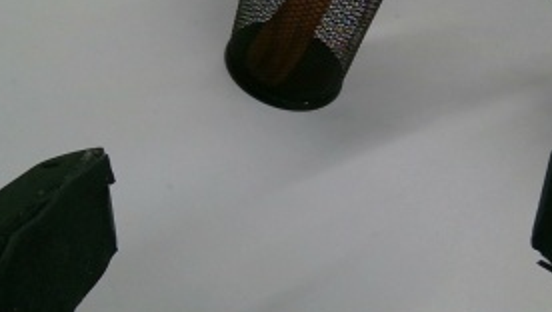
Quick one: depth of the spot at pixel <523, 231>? about 0.265 m
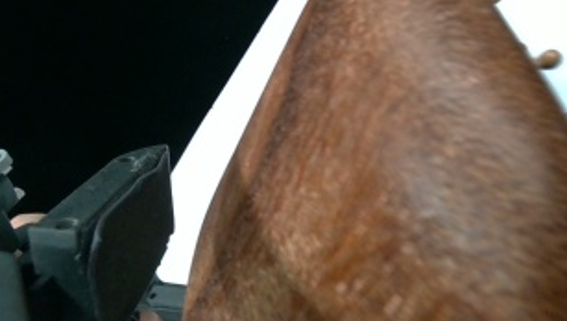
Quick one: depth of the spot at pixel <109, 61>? about 1.118 m
